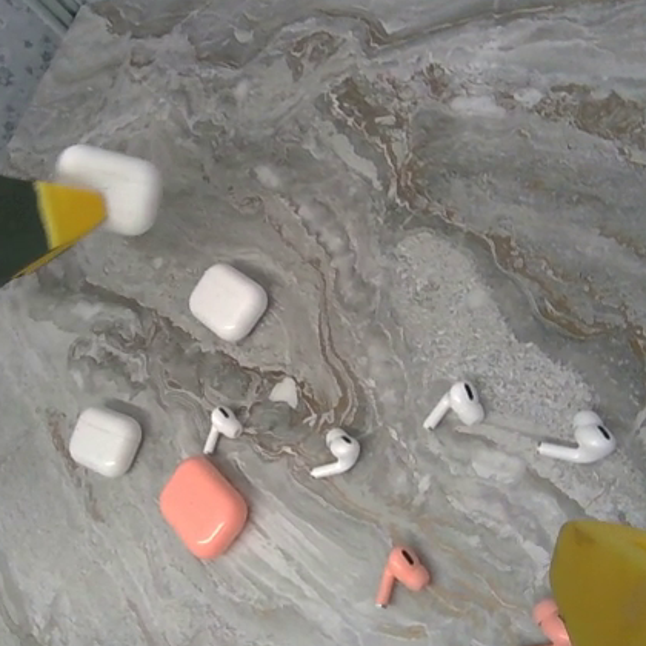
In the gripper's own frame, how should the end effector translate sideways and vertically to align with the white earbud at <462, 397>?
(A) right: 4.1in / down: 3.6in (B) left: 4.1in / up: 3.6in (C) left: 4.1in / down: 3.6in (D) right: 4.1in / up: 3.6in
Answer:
(A) right: 4.1in / down: 3.6in
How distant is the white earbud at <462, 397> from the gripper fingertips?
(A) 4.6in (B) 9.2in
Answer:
(B) 9.2in
